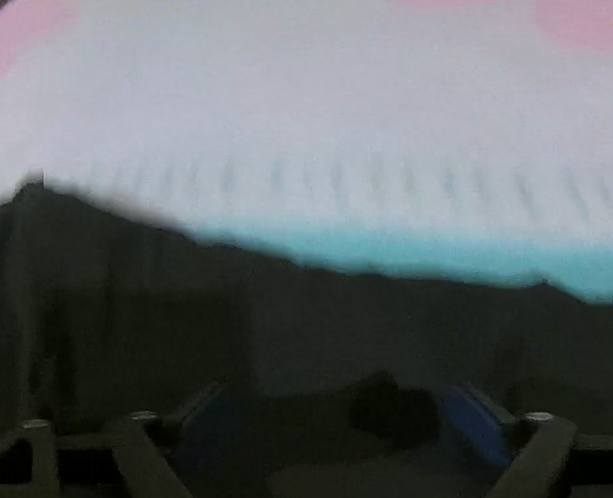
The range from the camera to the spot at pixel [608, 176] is 24.0 cm.
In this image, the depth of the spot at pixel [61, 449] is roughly 8.0 cm.
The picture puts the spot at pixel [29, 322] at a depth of 22.5 cm.
